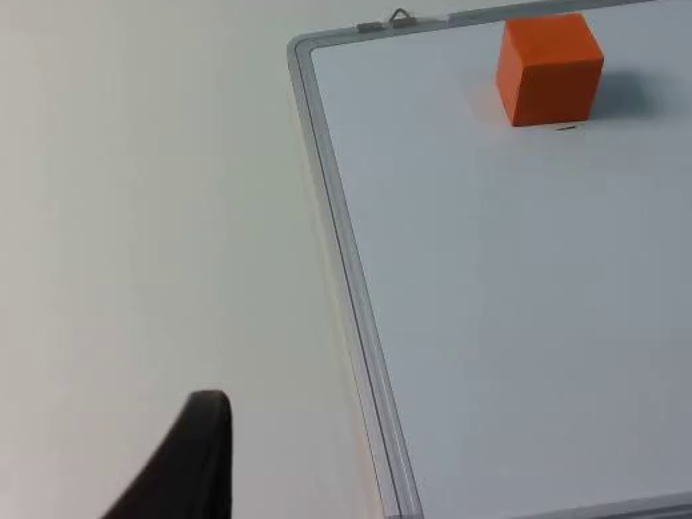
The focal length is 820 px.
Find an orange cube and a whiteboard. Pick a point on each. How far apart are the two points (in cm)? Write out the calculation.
Orange cube: at (551, 58), depth: about 49.8 cm
Whiteboard: at (524, 252), depth: about 47.0 cm
Gap across the image: about 11.9 cm
Depth gap = 49.8 - 47.0 = 2.8 cm
Distance = sqrt(gap across the image^2 + depth gap^2) = sqrt(11.9^2 + 2.8^2) = 12.2 cm
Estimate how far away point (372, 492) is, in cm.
38.9
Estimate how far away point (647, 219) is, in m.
0.479
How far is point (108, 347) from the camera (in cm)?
45.5
